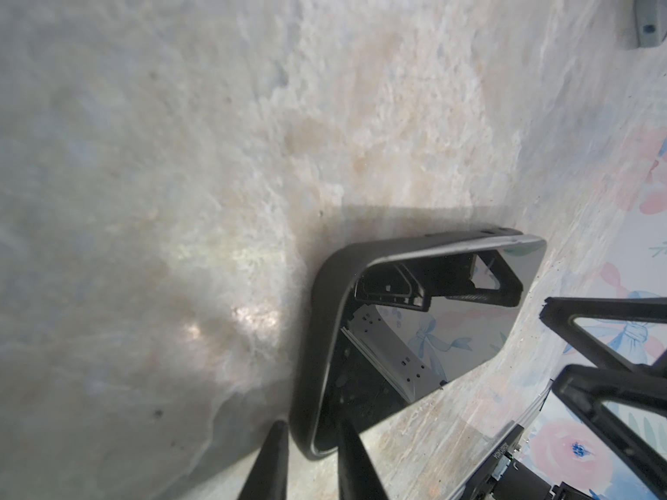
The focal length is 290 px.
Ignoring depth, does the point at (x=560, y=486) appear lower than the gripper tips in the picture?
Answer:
yes
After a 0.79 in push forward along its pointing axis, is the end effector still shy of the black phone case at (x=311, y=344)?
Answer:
no
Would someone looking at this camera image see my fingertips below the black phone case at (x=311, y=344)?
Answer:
yes
